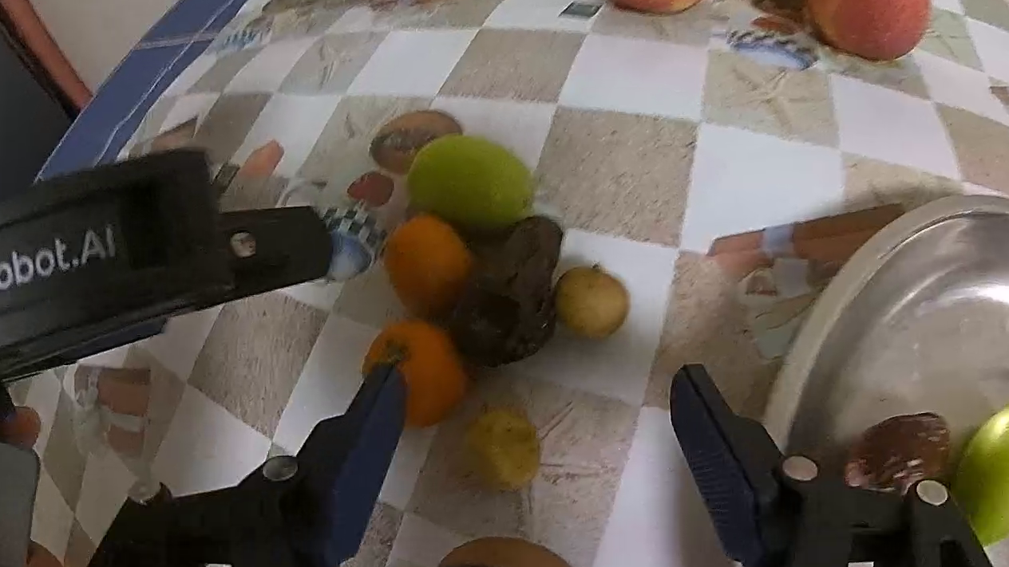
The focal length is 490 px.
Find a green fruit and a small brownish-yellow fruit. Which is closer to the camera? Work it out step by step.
Green fruit: at (467, 182), depth ≈ 17.1 cm
Small brownish-yellow fruit: at (591, 301), depth ≈ 15.0 cm
Depths: 15.0 < 17.1
Closer: small brownish-yellow fruit
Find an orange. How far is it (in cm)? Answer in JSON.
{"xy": [418, 347], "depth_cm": 14.5}
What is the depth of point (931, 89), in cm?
19.1
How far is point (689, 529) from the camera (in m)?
0.127
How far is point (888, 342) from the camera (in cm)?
13.7
